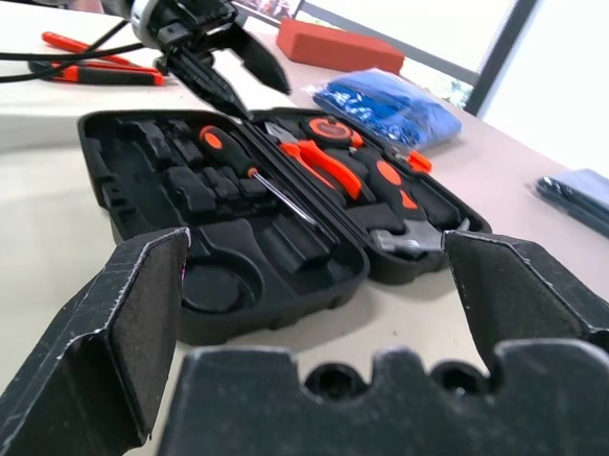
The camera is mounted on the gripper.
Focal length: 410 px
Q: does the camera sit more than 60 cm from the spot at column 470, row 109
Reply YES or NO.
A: YES.
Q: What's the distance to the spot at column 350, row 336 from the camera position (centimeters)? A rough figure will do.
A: About 25 cm.
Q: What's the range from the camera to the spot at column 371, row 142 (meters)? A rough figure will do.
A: About 0.45 m.
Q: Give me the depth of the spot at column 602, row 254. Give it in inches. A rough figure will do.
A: About 18 in.
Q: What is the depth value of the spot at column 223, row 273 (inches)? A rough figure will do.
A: About 10 in.
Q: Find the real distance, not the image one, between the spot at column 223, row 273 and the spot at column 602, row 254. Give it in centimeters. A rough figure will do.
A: About 43 cm.
